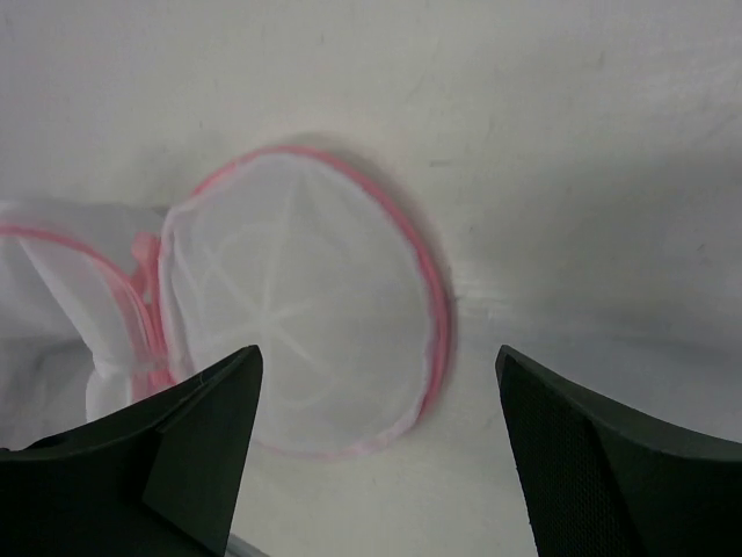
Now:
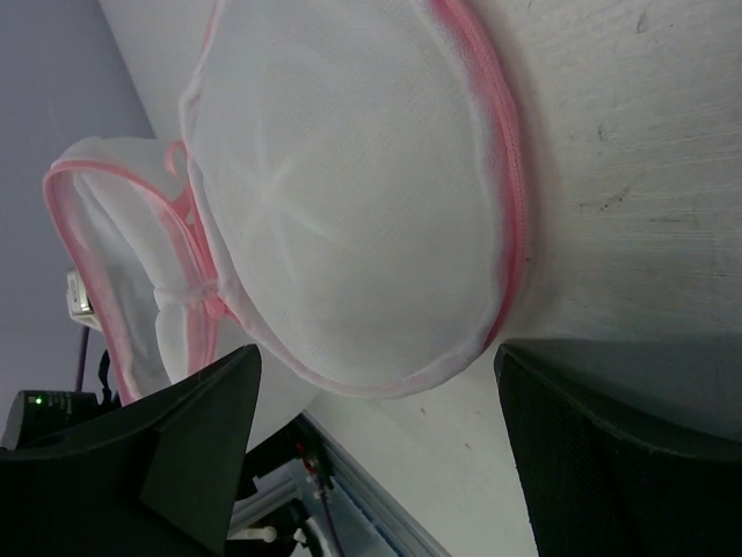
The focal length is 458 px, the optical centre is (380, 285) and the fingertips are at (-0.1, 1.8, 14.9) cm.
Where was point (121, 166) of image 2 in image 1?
[74, 238]
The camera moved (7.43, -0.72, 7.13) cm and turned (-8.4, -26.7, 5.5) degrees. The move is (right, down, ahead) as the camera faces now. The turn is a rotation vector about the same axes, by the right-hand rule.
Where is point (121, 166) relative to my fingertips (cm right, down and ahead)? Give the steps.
Same point in image 1: (74, 238)
Lens distortion: small
Without the rotation = (74, 238) rotated by (8.4, 26.7, -5.5) degrees = (315, 197)
Shift in x = 315 − 121 = 194 px
Pixels from centre = 315 − 380 = -65 px
Depth = (focal length × move right − pixels from centre × move ahead) / shift = (458 × 7.43 − (-65) × 7.13) / 194 = (3402.94 − (-463.45)) / 194 = 3866.39 / 194 = 19.9 cm
Right of the camera ≈ -11.4 cm
Down from the camera ≈ -5.3 cm
From the fingertips = (right, down, depth) − fingertips = (-11.4, -5.3, 19.9) − (-0.1, 1.8, 14.9) = (-11.3, -7.1, 5.0) cm
Is that point where the fingertips would close? no
